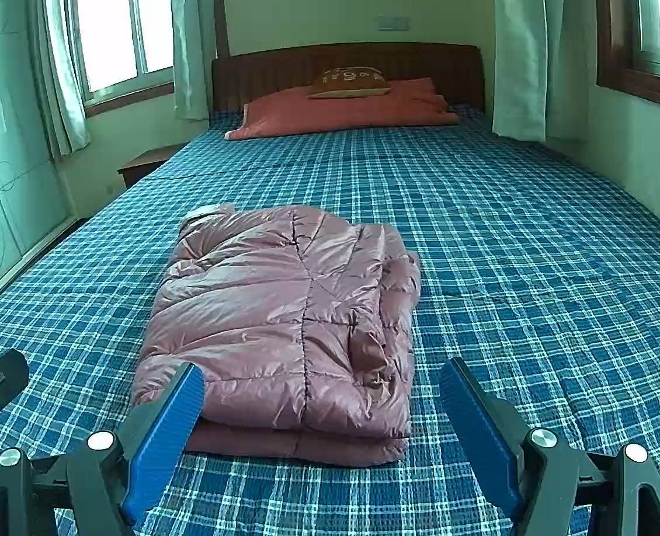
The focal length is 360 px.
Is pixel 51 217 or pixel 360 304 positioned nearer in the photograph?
pixel 360 304

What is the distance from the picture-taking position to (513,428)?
0.261 ft

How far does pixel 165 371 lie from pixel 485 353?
331mm

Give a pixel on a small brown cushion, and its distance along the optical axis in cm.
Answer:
[347, 82], 148.2 cm

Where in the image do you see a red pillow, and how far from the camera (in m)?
(347,112), 1.433 m

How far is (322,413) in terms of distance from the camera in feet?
0.856

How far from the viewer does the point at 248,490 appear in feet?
0.849

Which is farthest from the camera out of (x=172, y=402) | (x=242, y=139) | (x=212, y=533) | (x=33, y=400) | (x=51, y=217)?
(x=51, y=217)

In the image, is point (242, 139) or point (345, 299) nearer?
point (345, 299)

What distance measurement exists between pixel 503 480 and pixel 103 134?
262.8 cm

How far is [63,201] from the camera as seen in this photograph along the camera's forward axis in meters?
2.101

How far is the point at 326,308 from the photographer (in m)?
0.341

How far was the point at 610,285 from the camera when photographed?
1.451ft

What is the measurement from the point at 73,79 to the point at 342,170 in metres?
2.202

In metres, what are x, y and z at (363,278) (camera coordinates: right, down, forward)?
(0.036, 0.011, 0.384)

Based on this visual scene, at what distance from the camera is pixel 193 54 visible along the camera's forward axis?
1.602m

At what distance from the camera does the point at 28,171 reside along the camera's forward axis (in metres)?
1.722

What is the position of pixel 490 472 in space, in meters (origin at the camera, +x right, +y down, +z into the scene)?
(0.043, 0.054, 0.077)

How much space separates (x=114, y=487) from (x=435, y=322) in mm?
407
